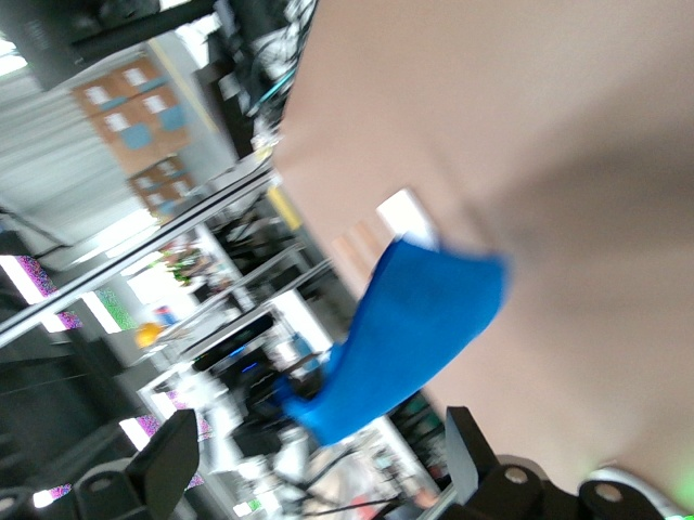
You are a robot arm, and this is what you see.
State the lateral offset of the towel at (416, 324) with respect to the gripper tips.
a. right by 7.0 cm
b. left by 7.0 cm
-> a
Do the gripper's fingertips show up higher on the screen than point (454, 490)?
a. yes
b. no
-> a
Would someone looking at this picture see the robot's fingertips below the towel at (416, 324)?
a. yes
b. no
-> a
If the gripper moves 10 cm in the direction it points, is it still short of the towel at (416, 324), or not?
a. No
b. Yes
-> b
